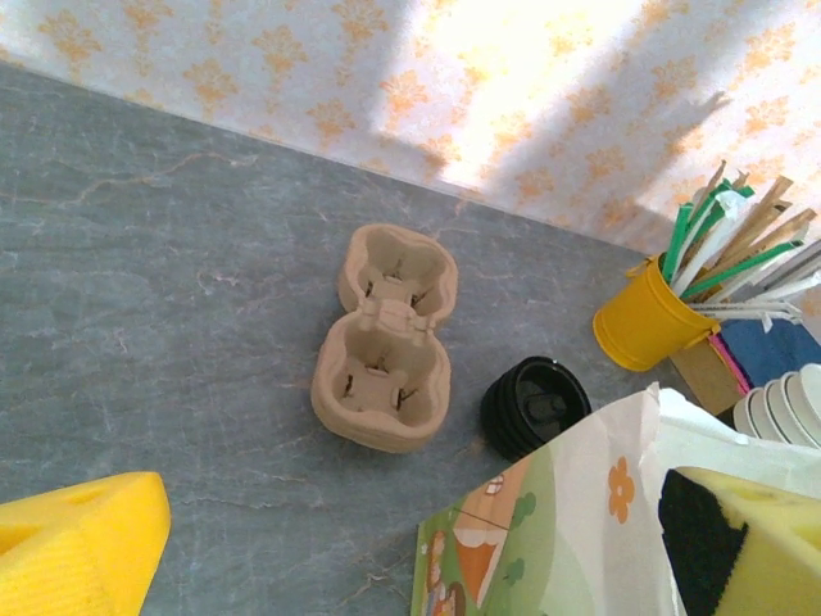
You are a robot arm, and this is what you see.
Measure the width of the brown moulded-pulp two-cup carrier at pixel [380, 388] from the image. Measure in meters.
0.094
